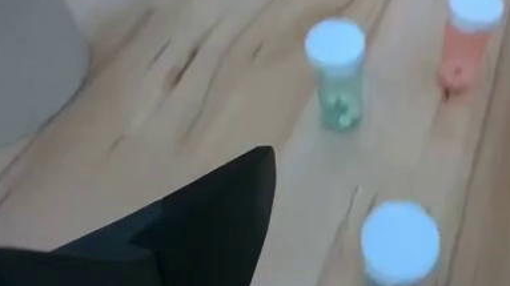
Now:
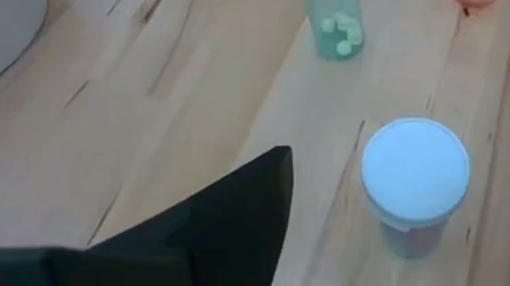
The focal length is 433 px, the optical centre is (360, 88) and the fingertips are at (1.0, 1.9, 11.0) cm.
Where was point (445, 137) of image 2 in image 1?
[420, 215]
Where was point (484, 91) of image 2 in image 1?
[457, 165]
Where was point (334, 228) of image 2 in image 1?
[330, 273]
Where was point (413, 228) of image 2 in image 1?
[395, 285]
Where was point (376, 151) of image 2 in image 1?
[371, 222]
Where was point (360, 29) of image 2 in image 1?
[358, 107]
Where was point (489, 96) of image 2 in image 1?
[461, 170]
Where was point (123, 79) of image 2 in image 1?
[155, 133]
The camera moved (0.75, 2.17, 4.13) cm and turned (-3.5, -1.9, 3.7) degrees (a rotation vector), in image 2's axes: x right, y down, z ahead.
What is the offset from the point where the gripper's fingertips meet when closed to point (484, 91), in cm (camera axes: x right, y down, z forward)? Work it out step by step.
In image 1: (457, 165)
Lens distortion: small
With the camera's turn undone = (457, 165) rotated by (3.5, 1.9, -3.7) degrees = (475, 132)
Shift in y = 132 - 91 = 41 px
Pixels from centre = 132 - 88 = 44 px
Depth = (focal length * move down - pixels from centre * move ahead) / shift = (433 * 2.17 - 44 * 4.13) / 41 = (939.61 - 181.72) / 41 = 757.89 / 41 = 18.5 cm
Right of the camera = (x - centre x) * depth / focal length = (484 - 360) * 18.5 / 433 = 5.3 cm
Down from the camera = (y - centre y) * depth / focal length = (91 - 88) * 18.5 / 433 = 0.1 cm
Offset = (right, down, depth) - fingertips = (5.3, 0.1, 18.5) - (1.0, 1.9, 11.0) = (4.3, -1.8, 7.5) cm
If I closed now, would that point be between the fingertips? no
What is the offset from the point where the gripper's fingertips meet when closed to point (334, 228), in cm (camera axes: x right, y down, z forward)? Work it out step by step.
In image 1: (330, 273)
Lens distortion: small
With the camera's turn undone = (330, 273) rotated by (3.5, 1.9, -3.7) degrees = (356, 243)
Shift in x = 356 - 334 = 22 px
Pixels from centre = 356 - 360 = -4 px
Depth = (focal length * move right - pixels from centre * move ahead) / shift = (433 * 0.75 - (-4) * 4.13) / 22 = (324.75 - (-16.52)) / 22 = 341.27 / 22 = 15.5 cm
Right of the camera = (x - centre x) * depth / focal length = (334 - 360) * 15.5 / 433 = -0.9 cm
Down from the camera = (y - centre y) * depth / focal length = (228 - 88) * 15.5 / 433 = 5.0 cm
Offset = (right, down, depth) - fingertips = (-0.9, 5.0, 15.5) - (1.0, 1.9, 11.0) = (-1.9, 3.1, 4.5) cm
If I closed now, would that point be between the fingertips? no
